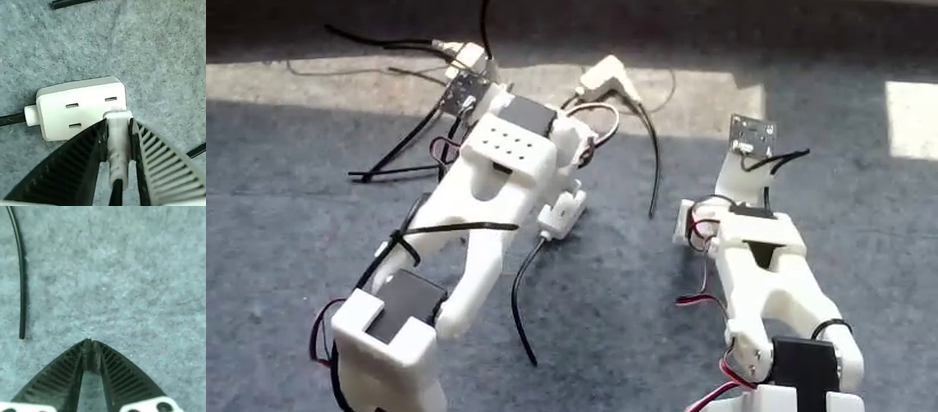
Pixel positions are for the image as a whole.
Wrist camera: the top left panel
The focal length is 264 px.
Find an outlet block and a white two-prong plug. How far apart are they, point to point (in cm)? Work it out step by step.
Outlet block: pixel (80, 107), depth: about 14.8 cm
White two-prong plug: pixel (117, 135), depth: about 13.3 cm
Gap across the image: about 2.5 cm
Depth gap = 14.8 - 13.3 = 1.5 cm
Distance = sqrt(gap across the image^2 + depth gap^2) = sqrt(2.5^2 + 1.5^2) = 2.9 cm
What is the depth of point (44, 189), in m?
0.085
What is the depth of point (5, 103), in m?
0.154
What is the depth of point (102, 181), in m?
0.197
